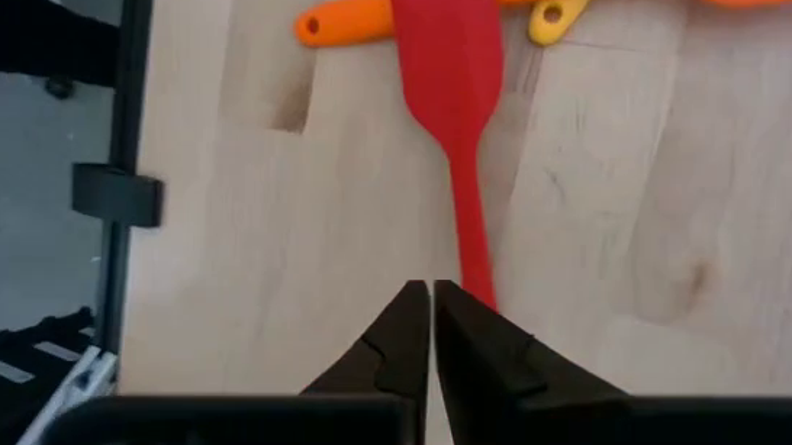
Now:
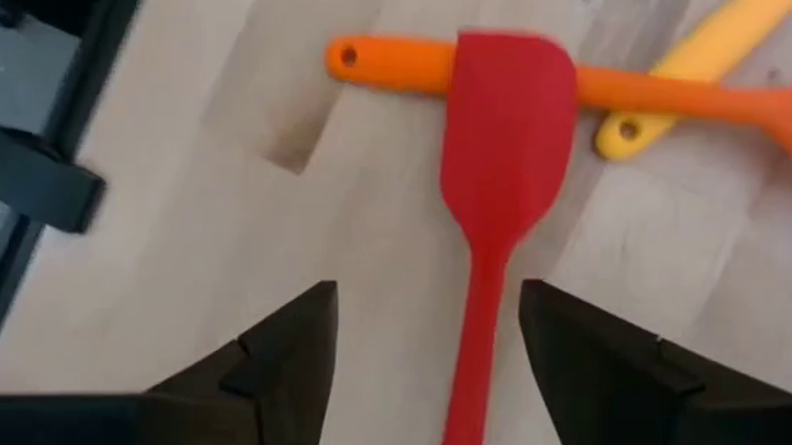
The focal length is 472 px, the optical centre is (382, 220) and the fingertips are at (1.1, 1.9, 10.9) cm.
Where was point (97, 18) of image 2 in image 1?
[122, 60]
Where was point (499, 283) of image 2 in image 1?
[473, 172]
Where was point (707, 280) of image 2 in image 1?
[656, 122]
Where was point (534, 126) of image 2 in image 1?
[467, 35]
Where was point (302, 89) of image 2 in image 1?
[286, 63]
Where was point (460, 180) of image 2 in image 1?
[422, 98]
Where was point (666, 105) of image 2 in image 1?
out of view
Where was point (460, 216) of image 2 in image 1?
[430, 127]
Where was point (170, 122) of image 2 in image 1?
[197, 121]
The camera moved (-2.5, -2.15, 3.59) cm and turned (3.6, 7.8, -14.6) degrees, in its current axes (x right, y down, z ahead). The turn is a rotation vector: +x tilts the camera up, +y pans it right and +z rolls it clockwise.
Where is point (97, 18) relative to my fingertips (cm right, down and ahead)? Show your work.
In image 1: (122, 60)
Lens distortion: small
With the camera's turn undone = (122, 60) rotated by (-3.6, -7.8, 14.6) degrees = (89, 9)
Shift in y = 9 − 18 = -9 px, too small to triangulate
Depth ≈ 19.0 cm
Right of the camera ≈ -11.6 cm
Down from the camera ≈ -8.3 cm
Offset = (right, down, depth) − fingertips = (-11.6, -8.3, 19.0) − (1.1, 1.9, 10.9) = (-12.7, -10.2, 8.1) cm
Is that point where the fingertips would close? no
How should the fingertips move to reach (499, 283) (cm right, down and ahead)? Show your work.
In image 1: (473, 172)
Lens distortion: small
With the camera's turn undone = (473, 172) rotated by (-3.6, -7.8, 14.6) degrees = (413, 218)
Shift in x = 413 − 499 = -86 px
Pixels from centre = 413 − 382 = 31 px
Depth = (focal length × move right − pixels from centre × move ahead) ÷ shift = (472 × (-2.5) − 31 × 3.59) ÷ (-86) = (-1180 − 111.29) ÷ (-86) = -1291.29 ÷ (-86) = 15.0 cm
Right of the camera = (x − centre x) × depth ÷ focal length = (499 − 382) × 15.0 ÷ 472 = 3.7 cm
Down from the camera = (y − centre y) × depth ÷ focal length = (283 − 220) × 15.0 ÷ 472 = 2.0 cm
Offset = (right, down, depth) − fingertips = (3.7, 2.0, 15.0) − (1.1, 1.9, 10.9) = (2.6, 0.1, 4.1) cm
Is that point where the fingertips would close? no
